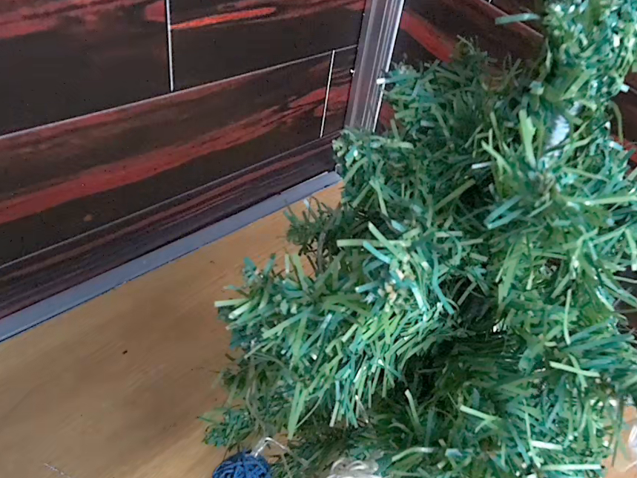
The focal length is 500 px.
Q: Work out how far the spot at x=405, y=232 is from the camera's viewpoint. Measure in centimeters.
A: 17.2
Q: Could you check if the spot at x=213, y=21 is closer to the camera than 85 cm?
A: yep
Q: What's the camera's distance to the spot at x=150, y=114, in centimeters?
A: 50.7
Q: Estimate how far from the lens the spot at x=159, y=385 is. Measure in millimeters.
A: 460
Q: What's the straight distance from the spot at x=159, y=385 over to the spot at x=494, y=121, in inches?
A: 15.2
